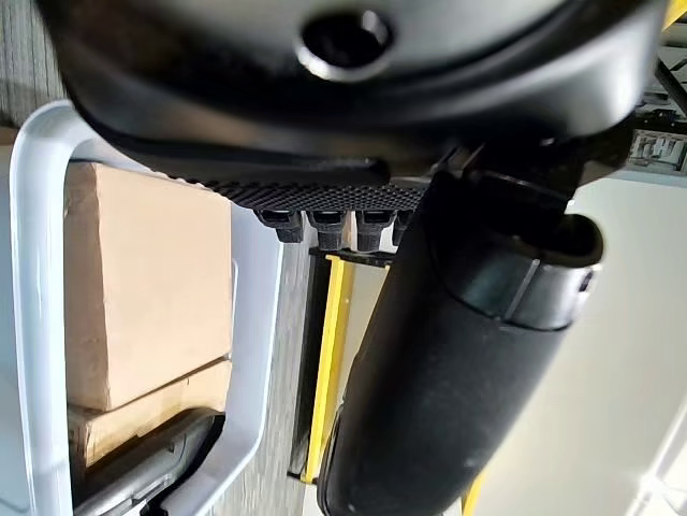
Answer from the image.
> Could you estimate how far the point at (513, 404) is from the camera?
6.9cm
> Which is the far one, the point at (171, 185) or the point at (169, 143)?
the point at (171, 185)
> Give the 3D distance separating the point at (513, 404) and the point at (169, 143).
8.6cm
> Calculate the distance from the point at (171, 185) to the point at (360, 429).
48.9cm
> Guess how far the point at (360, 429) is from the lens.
7.9cm
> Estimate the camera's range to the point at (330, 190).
8.2cm
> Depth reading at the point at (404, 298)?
6.4cm
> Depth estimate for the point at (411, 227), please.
6.5cm
